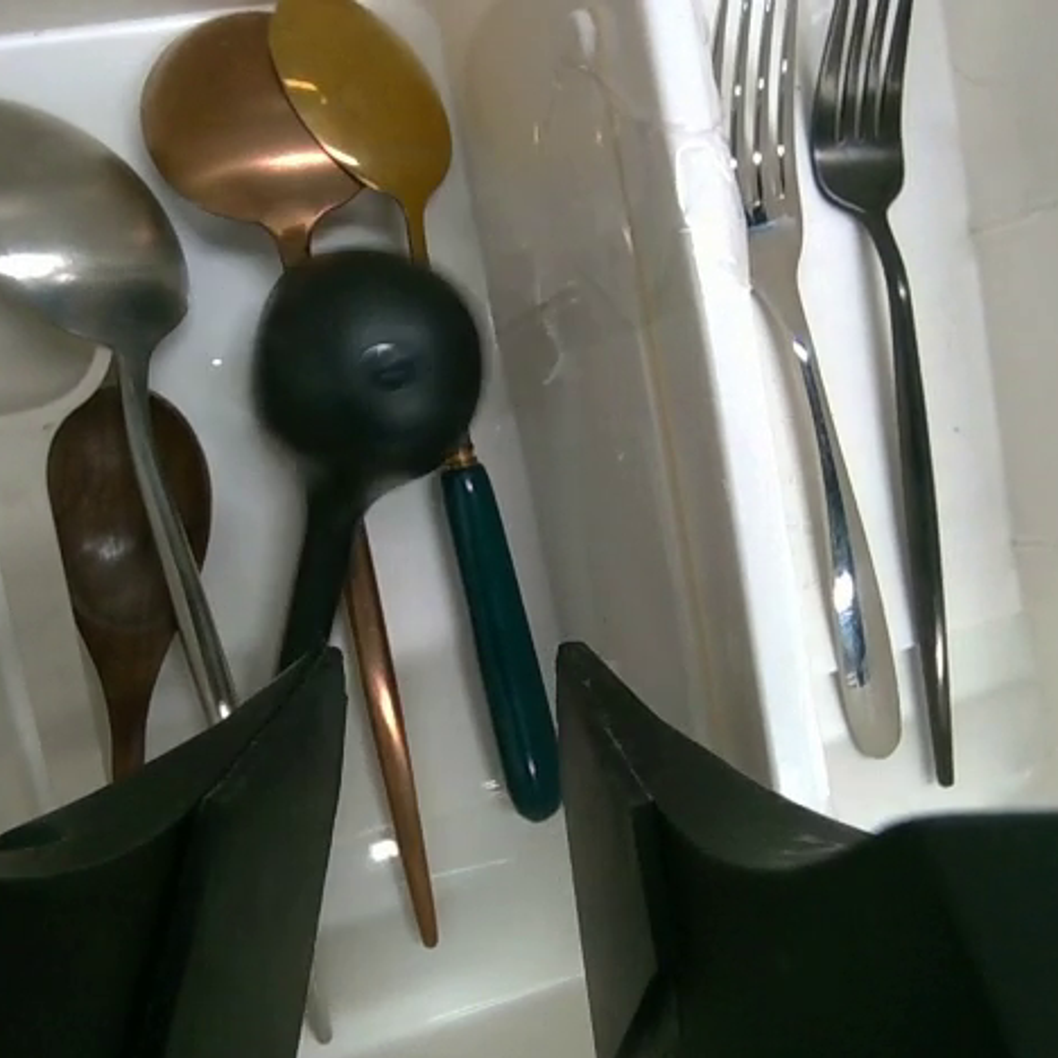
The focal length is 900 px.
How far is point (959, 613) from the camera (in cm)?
24.7
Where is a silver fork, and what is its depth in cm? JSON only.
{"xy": [760, 96], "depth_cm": 21.4}
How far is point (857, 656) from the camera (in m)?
0.238
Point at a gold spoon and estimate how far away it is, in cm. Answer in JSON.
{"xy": [358, 89], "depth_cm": 17.7}
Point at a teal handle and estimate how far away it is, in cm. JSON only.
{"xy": [509, 665], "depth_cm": 20.0}
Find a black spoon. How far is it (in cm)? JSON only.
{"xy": [369, 344], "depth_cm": 16.5}
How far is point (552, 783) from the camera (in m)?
0.206
